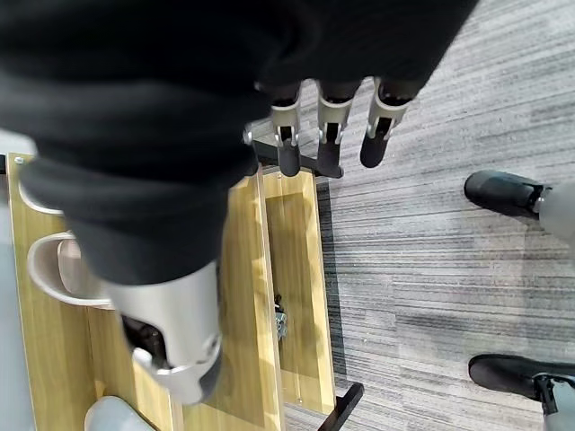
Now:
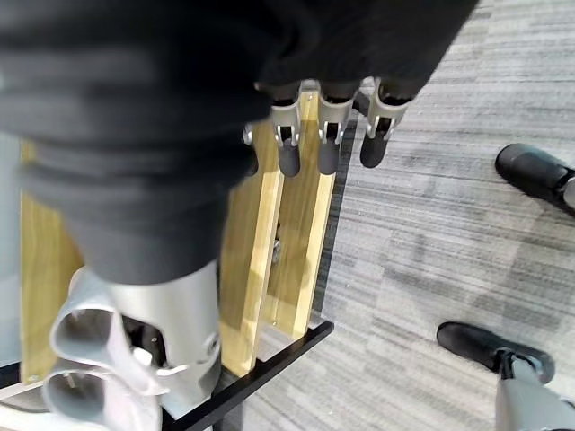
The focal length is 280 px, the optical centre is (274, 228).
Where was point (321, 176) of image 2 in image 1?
[307, 240]
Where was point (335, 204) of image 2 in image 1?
[329, 261]
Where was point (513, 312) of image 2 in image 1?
[536, 332]
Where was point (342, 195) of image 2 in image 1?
[333, 251]
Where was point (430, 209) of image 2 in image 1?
[420, 247]
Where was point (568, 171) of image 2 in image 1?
[534, 188]
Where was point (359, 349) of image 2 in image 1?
[397, 407]
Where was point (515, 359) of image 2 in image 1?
[554, 383]
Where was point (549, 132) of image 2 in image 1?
[503, 154]
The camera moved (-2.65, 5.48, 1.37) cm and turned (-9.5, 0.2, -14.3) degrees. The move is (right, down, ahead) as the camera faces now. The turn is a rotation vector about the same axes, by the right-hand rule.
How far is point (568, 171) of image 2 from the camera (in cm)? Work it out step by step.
Same point in image 1: (534, 188)
Lens distortion: small
With the camera's turn undone = (534, 188) rotated by (9.5, -0.2, 14.3) degrees = (545, 207)
Parallax in y = 207 - 171 = 36 px
Pixels from centre = 207 - 228 = -21 px
Depth = (focal length * move down - pixels from centre * move ahead) / parallax = (280 * 5.48 - (-21) * 1.37) / 36 = (1534.4 - (-28.77)) / 36 = 1563.17 / 36 = 43.4 cm
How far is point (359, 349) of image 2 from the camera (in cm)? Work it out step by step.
Same point in image 1: (397, 407)
Lens distortion: small
With the camera's turn undone = (397, 407) rotated by (9.5, -0.2, 14.3) degrees = (347, 369)
Parallax in y = 369 - 349 = 20 px
Pixels from centre = 369 - 228 = 141 px
Depth = (focal length * move down - pixels from centre * move ahead) / parallax = (280 * 5.48 - 141 * 1.37) / 20 = (1534.4 - 193.17) / 20 = 1341.23 / 20 = 67.1 cm
